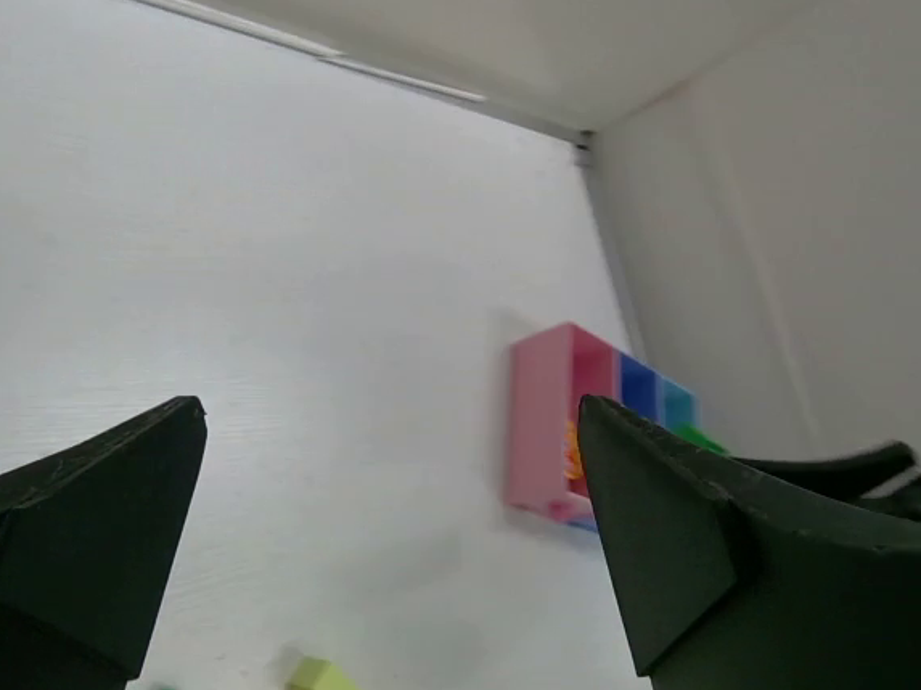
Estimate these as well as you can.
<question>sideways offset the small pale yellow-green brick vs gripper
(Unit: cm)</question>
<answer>5.1 to the left</answer>
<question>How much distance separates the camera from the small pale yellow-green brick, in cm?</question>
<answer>38.4</answer>
